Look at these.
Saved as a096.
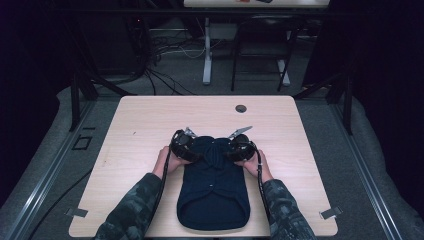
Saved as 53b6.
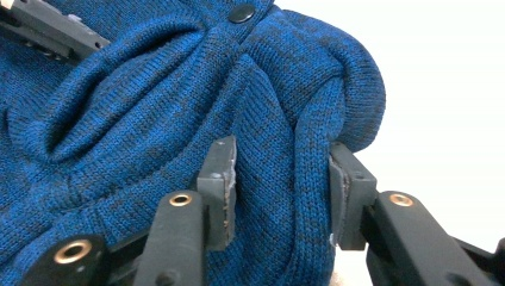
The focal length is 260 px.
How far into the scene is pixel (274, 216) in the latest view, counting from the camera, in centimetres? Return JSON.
{"result_cm": 8.5}
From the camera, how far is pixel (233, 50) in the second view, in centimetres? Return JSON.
{"result_cm": 12.0}
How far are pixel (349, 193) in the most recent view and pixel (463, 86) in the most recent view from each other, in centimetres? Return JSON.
{"result_cm": 11.3}
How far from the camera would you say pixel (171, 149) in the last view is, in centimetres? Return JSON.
{"result_cm": 9.9}
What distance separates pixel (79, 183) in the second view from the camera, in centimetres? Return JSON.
{"result_cm": 9.4}
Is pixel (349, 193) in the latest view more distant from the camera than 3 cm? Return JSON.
{"result": true}
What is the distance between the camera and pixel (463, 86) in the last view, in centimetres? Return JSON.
{"result_cm": 13.3}
